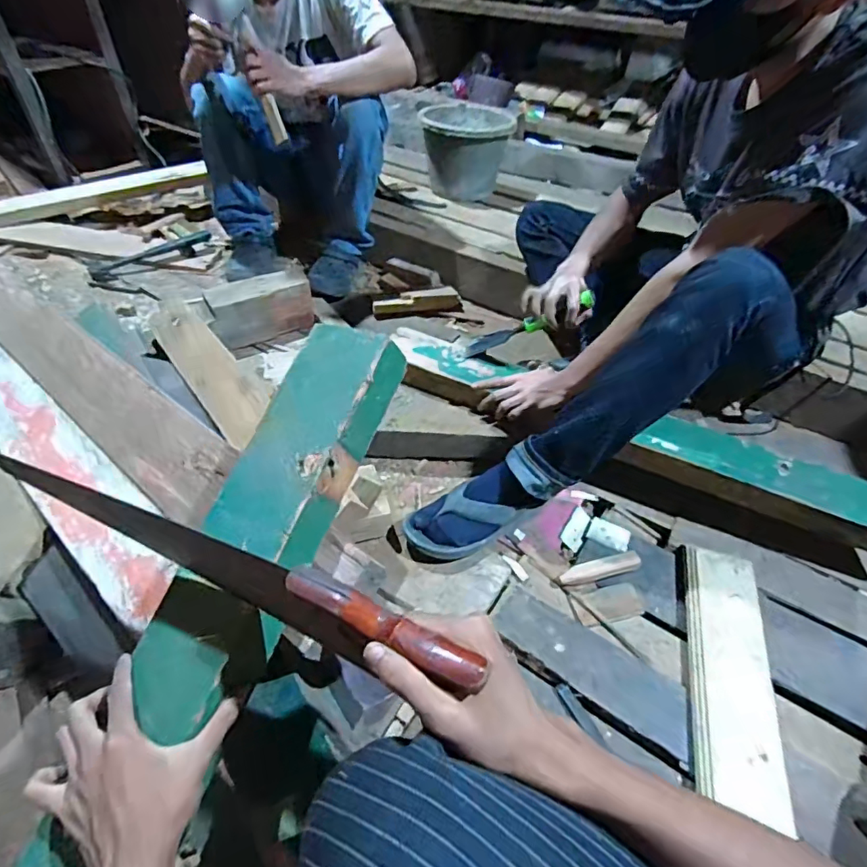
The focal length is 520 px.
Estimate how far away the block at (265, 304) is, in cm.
121.9
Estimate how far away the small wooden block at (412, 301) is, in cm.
134.7
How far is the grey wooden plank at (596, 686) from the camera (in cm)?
75.7
